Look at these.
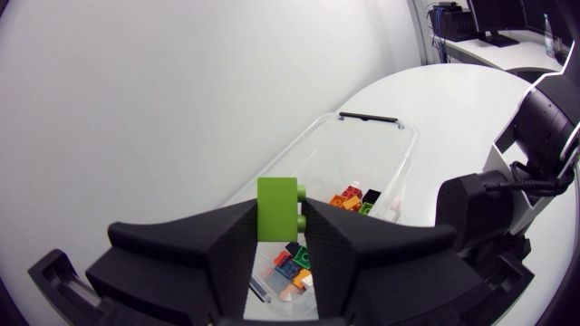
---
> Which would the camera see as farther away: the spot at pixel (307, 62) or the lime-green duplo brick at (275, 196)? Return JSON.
{"result": "spot at pixel (307, 62)"}
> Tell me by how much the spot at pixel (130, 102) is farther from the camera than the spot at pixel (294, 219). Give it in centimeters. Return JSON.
{"result_cm": 28.2}
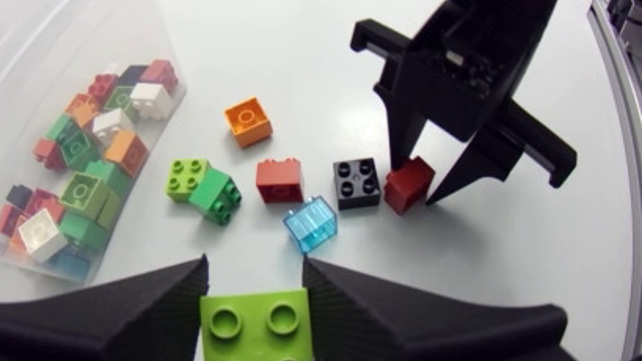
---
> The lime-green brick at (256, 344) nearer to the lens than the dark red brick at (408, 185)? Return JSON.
{"result": true}
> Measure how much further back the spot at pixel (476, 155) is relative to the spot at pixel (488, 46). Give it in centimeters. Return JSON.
{"result_cm": 5.6}
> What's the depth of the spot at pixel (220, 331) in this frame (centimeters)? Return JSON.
{"result_cm": 9.0}
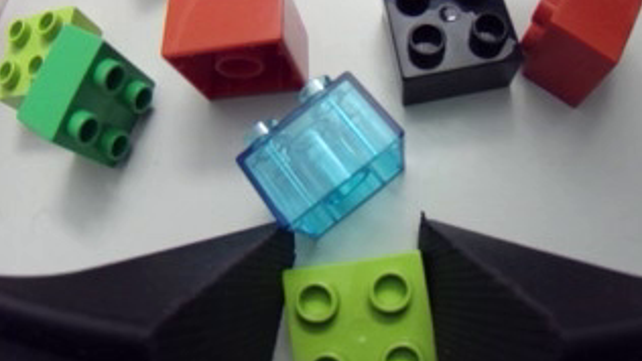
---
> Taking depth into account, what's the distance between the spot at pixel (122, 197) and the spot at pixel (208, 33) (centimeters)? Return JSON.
{"result_cm": 6.2}
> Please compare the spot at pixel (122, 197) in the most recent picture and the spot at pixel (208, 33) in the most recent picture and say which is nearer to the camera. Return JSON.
{"result": "spot at pixel (208, 33) in the most recent picture"}
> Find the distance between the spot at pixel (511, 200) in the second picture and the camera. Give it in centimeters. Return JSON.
{"result_cm": 26.3}
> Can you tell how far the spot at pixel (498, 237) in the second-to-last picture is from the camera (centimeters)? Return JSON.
{"result_cm": 25.0}
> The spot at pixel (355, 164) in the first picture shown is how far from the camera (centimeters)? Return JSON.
{"result_cm": 38.2}
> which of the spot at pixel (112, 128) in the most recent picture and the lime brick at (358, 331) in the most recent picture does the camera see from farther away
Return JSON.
{"result": "spot at pixel (112, 128) in the most recent picture"}
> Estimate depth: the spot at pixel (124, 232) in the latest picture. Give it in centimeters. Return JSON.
{"result_cm": 13.3}
